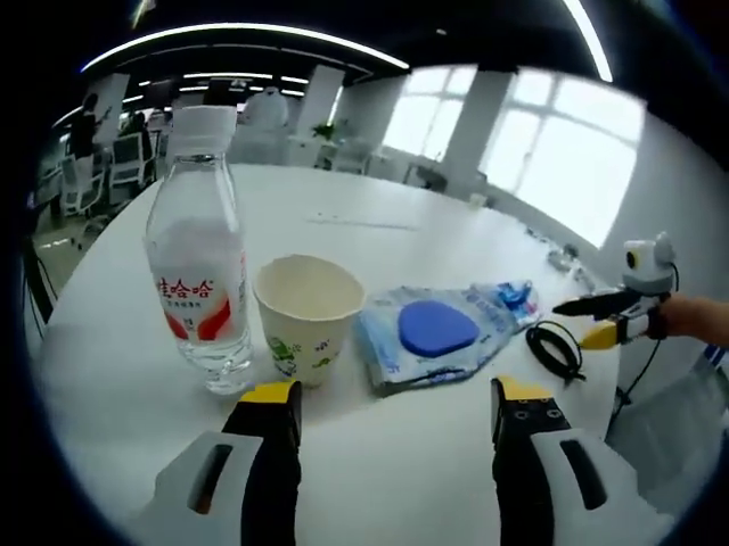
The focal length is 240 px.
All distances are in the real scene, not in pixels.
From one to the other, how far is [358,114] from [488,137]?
11.606 ft

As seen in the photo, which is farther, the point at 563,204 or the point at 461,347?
the point at 563,204

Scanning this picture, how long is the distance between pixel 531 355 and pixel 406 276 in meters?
0.22

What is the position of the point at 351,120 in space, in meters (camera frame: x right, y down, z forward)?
(-0.862, -3.752, 4.728)

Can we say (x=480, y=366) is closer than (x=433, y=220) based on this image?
Yes

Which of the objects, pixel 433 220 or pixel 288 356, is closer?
pixel 288 356

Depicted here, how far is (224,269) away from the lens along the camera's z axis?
90 mm

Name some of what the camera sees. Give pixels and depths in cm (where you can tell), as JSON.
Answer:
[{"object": "blue disc", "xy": [437, 329], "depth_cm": 25.8}, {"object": "white tabletop", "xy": [375, 233], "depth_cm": 47.1}, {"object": "water bottle", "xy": [201, 283]}]

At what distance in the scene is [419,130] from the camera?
331.9 cm

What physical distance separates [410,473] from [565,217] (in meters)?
2.53

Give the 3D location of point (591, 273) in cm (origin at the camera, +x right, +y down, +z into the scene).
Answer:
(134.5, -4.0, 117.3)

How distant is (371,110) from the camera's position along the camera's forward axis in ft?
13.92

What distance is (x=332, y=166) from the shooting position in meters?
2.85

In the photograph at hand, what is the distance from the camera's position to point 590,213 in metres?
1.59

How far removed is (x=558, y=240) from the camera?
6.275ft

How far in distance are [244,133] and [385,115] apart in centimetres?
409.9

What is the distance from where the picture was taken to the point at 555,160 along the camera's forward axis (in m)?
1.81

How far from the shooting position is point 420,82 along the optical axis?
10.355 feet
